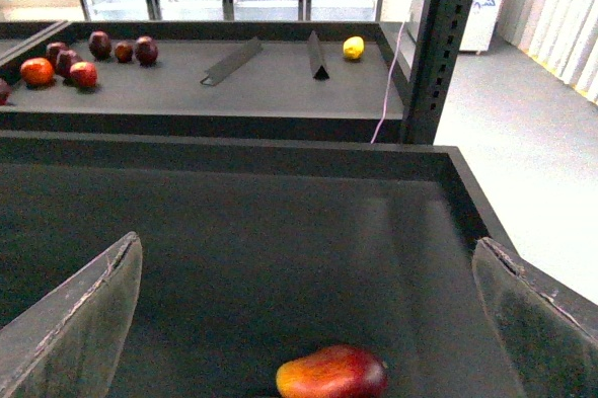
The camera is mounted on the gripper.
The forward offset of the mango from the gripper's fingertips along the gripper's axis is 0.185 m.
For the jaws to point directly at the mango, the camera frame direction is down.
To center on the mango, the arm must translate right.
